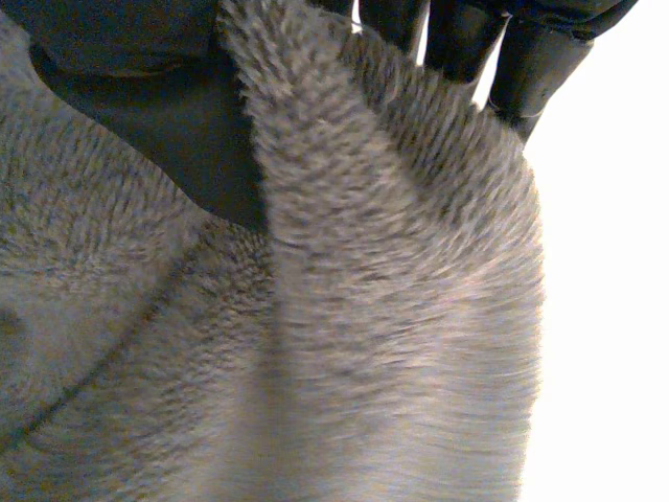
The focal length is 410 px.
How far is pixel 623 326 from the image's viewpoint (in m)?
0.543

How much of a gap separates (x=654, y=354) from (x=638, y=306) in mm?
60

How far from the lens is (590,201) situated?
585mm

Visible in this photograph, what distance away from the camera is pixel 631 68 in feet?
1.777

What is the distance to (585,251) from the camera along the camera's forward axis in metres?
0.589

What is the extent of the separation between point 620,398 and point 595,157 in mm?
330

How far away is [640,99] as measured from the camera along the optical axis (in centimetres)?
53.2

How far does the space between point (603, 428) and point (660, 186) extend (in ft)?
0.996

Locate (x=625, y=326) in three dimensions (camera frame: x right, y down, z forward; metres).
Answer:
(0.391, 0.105, 0.540)

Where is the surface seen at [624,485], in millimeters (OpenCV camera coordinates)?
(266, 216, 370)

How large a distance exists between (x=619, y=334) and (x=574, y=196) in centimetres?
20.2

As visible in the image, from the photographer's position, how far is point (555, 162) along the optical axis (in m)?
0.633

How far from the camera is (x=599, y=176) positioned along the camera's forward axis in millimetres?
575

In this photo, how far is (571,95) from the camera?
2.011ft

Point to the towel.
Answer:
(345, 241)
